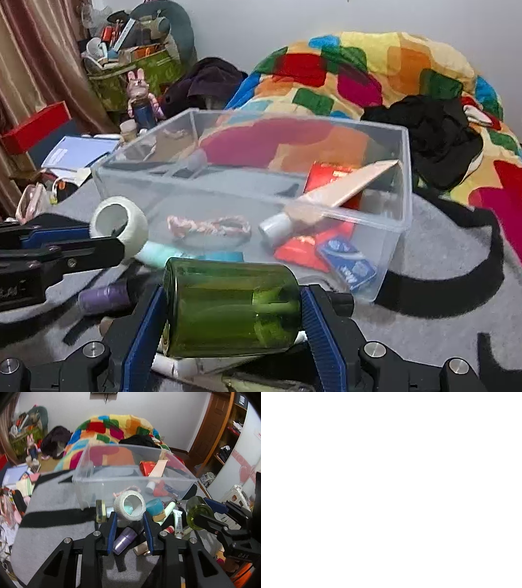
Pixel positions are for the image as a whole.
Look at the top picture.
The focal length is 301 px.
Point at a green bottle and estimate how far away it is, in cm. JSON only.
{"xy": [232, 308], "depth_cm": 10.4}
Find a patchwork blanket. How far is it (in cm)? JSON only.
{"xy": [382, 71], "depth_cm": 70.1}
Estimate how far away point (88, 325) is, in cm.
20.0
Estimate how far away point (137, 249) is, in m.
0.191
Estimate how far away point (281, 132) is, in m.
0.313
